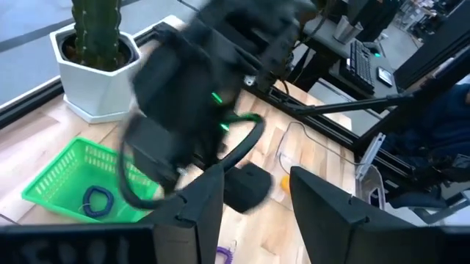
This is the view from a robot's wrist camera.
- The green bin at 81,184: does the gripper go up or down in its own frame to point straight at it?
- down
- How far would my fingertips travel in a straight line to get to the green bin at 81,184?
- 39.3 centimeters
